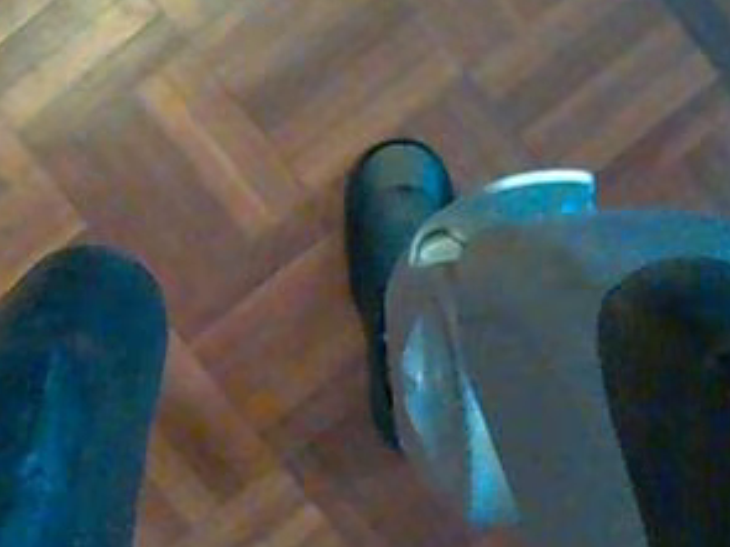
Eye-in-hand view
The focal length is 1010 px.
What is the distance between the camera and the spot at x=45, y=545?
Looks like 5.9 cm.
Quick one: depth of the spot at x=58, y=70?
It's roughly 62.1 cm from the lens.
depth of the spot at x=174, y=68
That's 62.5 cm.
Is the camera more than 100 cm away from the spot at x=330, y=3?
no
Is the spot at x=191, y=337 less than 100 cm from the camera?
yes
